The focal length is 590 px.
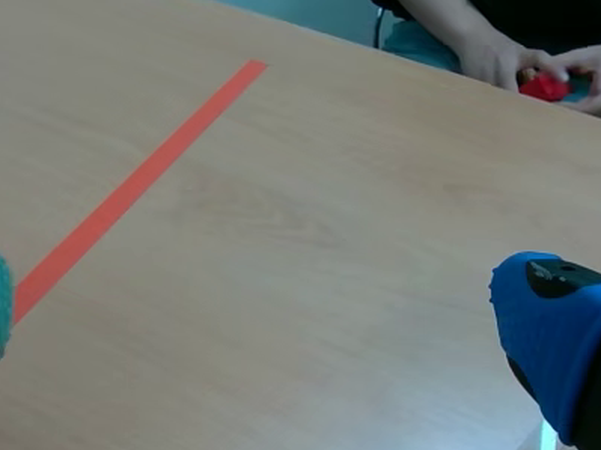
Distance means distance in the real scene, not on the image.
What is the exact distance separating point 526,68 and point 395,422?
546 mm

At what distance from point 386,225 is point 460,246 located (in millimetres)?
57

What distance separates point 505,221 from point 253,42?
318mm

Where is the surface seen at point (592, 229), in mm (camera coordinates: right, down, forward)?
(232, 4, 463)

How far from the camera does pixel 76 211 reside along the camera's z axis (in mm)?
427

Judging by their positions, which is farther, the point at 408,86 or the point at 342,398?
the point at 408,86

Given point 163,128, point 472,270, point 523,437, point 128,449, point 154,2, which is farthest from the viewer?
point 154,2

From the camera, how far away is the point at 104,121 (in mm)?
504

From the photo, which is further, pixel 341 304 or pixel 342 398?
pixel 341 304

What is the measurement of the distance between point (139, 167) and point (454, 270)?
0.253 metres

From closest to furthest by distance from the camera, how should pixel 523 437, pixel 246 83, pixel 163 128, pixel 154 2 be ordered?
pixel 523 437, pixel 163 128, pixel 246 83, pixel 154 2

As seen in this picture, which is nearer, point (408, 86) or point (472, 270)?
point (472, 270)

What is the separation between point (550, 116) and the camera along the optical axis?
56.8 centimetres

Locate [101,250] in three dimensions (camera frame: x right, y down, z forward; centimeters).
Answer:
(-13.6, 1.8, 40.4)

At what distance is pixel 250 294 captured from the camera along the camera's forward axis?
1.278 ft

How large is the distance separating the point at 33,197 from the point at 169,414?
0.206 metres

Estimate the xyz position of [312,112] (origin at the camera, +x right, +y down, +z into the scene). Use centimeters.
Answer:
(1.1, -10.2, 54.0)

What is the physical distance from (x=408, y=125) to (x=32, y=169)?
0.319 metres

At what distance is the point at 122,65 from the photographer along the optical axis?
56.6 cm

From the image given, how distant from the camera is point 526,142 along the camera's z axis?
0.536 meters

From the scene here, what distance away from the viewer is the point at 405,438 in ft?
1.071

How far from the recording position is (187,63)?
1.899 ft

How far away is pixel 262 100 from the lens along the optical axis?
54.7cm
